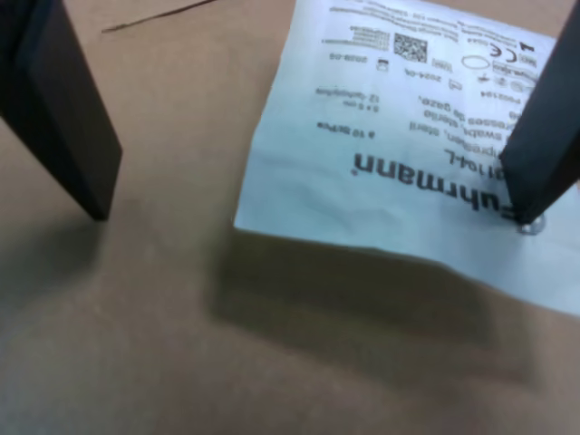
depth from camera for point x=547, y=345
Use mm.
121 mm

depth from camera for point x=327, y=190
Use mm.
104 mm

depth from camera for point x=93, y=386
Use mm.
103 mm

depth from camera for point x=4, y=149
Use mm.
130 mm

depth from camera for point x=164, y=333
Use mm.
111 mm

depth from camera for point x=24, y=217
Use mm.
121 mm

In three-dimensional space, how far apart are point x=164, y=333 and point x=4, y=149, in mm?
60 mm

